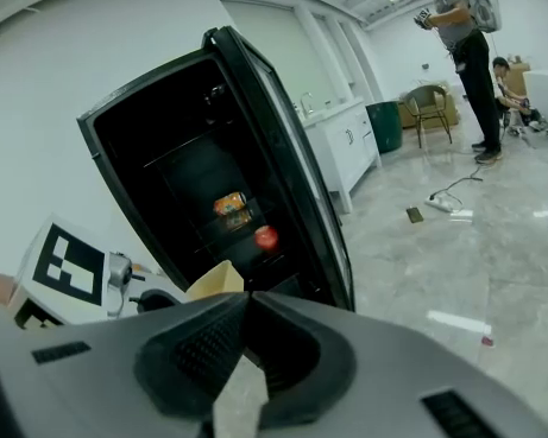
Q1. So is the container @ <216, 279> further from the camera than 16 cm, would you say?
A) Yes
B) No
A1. A

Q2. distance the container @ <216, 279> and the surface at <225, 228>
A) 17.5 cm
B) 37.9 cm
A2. B

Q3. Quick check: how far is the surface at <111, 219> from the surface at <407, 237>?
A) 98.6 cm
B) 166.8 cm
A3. B

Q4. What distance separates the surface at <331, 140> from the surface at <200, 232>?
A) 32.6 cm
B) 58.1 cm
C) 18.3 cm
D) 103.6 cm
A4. D

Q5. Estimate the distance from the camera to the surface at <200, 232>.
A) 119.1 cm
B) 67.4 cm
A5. B

